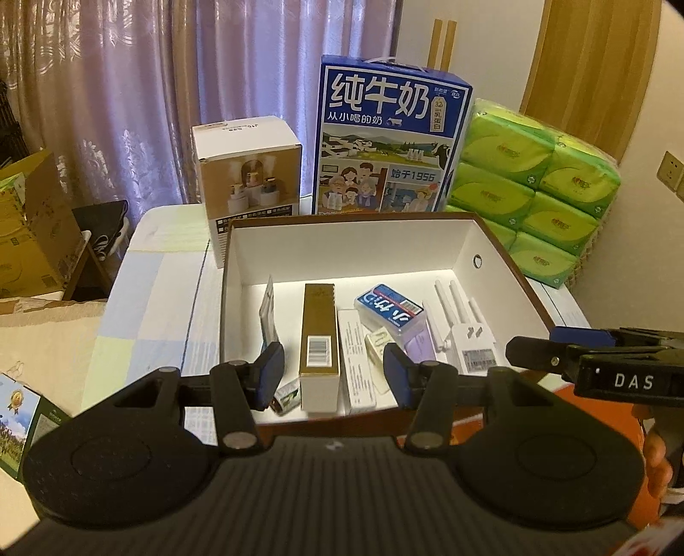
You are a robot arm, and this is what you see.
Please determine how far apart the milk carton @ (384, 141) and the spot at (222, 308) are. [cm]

Around 34.2 cm.

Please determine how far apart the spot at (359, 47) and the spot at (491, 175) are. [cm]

Around 102.4 cm.

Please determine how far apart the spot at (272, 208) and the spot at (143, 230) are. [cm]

Around 27.3 cm.

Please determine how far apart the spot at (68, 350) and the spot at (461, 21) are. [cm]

Around 134.5 cm.

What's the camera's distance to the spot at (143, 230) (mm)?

501 mm, roughly.

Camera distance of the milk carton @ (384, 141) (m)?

Roughly 0.454 m.

